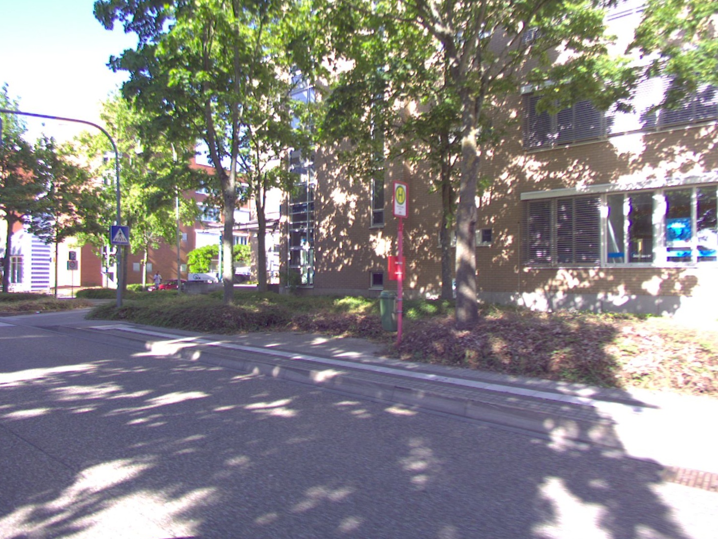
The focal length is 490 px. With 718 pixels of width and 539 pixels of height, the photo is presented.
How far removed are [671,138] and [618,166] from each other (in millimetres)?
1496

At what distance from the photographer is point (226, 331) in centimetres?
1132

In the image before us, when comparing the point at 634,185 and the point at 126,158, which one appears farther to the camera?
the point at 126,158

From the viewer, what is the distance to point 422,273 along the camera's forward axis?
20.3 metres

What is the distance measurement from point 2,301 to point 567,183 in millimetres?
21511

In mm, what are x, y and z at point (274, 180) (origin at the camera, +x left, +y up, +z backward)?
(3926, 3975, -22319)

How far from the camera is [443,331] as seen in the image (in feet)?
27.3

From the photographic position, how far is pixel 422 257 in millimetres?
20352

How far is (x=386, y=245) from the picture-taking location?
68.3 feet

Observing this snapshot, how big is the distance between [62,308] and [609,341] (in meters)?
19.4

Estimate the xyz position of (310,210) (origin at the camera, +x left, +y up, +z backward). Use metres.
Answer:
(2.37, 2.78, -23.62)

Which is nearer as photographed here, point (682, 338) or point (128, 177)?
point (682, 338)

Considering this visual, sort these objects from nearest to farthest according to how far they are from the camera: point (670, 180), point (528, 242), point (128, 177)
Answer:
point (670, 180)
point (528, 242)
point (128, 177)

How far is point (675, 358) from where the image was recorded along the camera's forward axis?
6.39m

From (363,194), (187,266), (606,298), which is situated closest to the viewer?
(606,298)

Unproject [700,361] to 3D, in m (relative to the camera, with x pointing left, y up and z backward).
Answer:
(-4.05, -1.07, -6.23)

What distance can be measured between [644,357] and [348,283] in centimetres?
1592

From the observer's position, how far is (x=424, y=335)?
8.34 meters

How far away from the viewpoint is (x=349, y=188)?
22099mm

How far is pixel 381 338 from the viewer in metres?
10.2

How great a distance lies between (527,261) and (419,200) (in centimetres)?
499

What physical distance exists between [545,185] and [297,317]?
1040 cm

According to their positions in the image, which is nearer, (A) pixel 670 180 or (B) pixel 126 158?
(A) pixel 670 180
